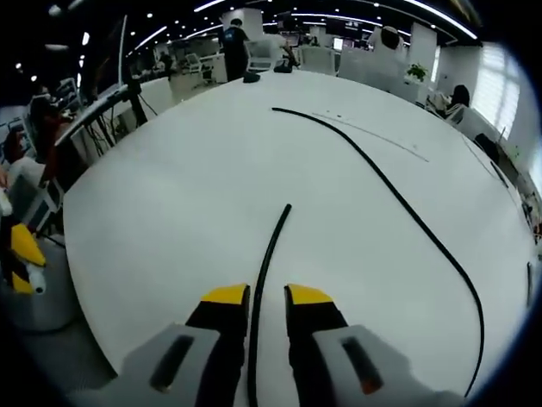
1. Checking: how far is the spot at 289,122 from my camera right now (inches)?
13.8
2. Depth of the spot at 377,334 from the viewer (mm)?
114
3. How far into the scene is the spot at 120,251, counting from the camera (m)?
0.173
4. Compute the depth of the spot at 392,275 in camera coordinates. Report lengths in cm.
15.0
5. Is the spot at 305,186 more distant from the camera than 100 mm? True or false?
true
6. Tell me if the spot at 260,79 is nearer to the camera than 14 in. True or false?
false
